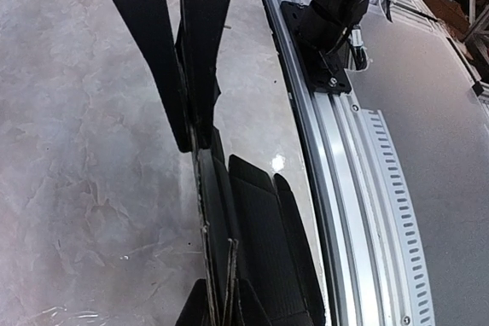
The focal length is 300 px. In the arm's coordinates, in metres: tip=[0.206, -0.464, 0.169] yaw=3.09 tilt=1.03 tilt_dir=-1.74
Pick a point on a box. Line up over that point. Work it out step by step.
Box: at (264, 252)
Where the gripper would land: (185, 302)
Offset right in the picture ≈ 0.058 m
Offset up in the picture ≈ 0.038 m
Picture right, in the arm's axes = (cos(yaw), sin(yaw)) = (cos(3.09), sin(3.09)) = (-0.999, 0.052)
Picture up, in the arm's axes = (-sin(yaw), cos(yaw)) = (-0.052, -0.999)
Move = offset right * picture right + offset up * picture up = 0.058 * (-0.999, 0.052) + 0.038 * (-0.052, -0.999) = (-0.060, -0.035) m
New position = tip + move = (0.206, -0.464) + (-0.060, -0.035) = (0.146, -0.499) m
Distance to move = sqrt((-0.060)^2 + (-0.035)^2) = 0.069 m
Lined up before moving (within 0.02 m)? 0.069 >= 0.02, so no
